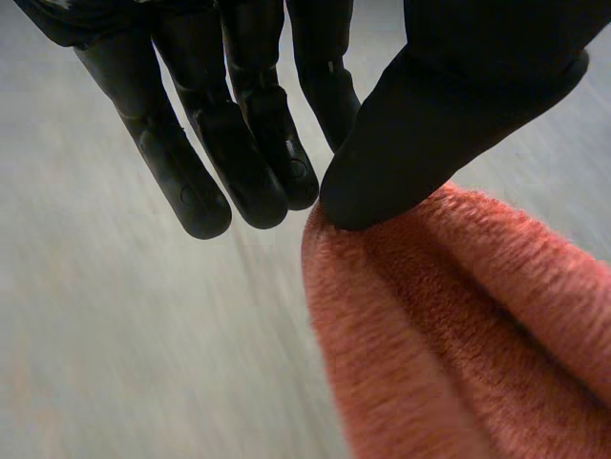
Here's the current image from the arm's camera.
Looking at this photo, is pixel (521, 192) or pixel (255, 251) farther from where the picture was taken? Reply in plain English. I'd go with pixel (521, 192).
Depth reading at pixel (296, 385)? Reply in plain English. Pixel (296, 385) sits about 555 mm away.
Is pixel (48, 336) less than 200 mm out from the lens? no
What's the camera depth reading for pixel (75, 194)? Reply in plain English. It's roughly 686 mm from the lens.
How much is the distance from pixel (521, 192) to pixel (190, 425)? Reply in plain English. Somewhere around 818 mm.
